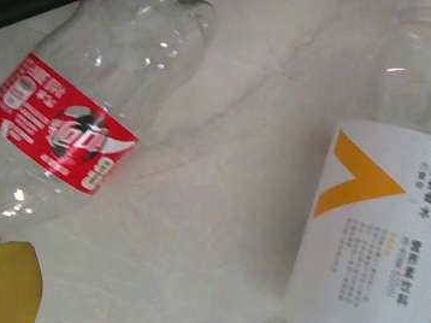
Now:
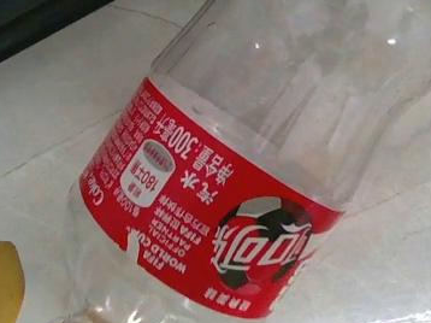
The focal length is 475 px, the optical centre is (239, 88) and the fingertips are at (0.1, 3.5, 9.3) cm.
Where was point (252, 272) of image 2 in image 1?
[70, 150]
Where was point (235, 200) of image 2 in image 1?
[64, 106]
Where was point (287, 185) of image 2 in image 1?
[94, 102]
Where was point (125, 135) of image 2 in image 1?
[11, 78]
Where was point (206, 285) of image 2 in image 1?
[43, 152]
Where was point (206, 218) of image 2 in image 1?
[47, 114]
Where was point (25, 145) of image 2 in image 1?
out of view
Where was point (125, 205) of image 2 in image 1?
[4, 108]
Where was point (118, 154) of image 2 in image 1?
[5, 87]
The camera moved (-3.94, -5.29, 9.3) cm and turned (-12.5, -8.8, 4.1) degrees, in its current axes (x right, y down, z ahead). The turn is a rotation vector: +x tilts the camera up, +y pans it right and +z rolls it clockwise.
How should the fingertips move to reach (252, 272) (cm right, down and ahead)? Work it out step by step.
In image 1: (70, 150)
Lens distortion: small
Without the rotation = (70, 150) rotated by (12.5, 8.8, -4.1) degrees = (150, 54)
Disparity in y = 54 - 272 = -218 px
Pixels from centre = 54 - 88 = -34 px
Depth = (focal length * move down - pixels from centre * move ahead) / disparity = (475 * (-5.29) - (-34) * 9.3) / (-218) = (-2512.75 - (-316.2)) / (-218) = -2196.55 / (-218) = 10.1 cm
Right of the camera = (x - centre x) * depth / focal length = (252 - 239) * 10.1 / 475 = 0.3 cm
Down from the camera = (y - centre y) * depth / focal length = (272 - 88) * 10.1 / 475 = 3.9 cm
From the fingertips = (right, down, depth) - fingertips = (0.3, 3.9, 10.1) - (0.1, 3.5, 9.3) = (0.2, 0.4, 0.8) cm
Between the fingers? yes
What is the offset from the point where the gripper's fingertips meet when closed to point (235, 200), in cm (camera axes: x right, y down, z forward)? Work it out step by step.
In image 1: (64, 106)
Lens distortion: small
Without the rotation = (64, 106) rotated by (12.5, 8.8, -4.1) degrees = (140, 12)
Disparity in y = 12 - 200 = -188 px
Pixels from centre = 12 - 88 = -76 px
Depth = (focal length * move down - pixels from centre * move ahead) / disparity = (475 * (-5.29) - (-76) * 9.3) / (-188) = (-2512.75 - (-706.8)) / (-188) = -1805.95 / (-188) = 9.6 cm
Right of the camera = (x - centre x) * depth / focal length = (235 - 239) * 9.6 / 475 = -0.1 cm
Down from the camera = (y - centre y) * depth / focal length = (200 - 88) * 9.6 / 475 = 2.3 cm
From the fingertips = (right, down, depth) - fingertips = (-0.1, 2.3, 9.6) - (0.1, 3.5, 9.3) = (-0.2, -1.2, 0.3) cm
Between the fingers? maybe
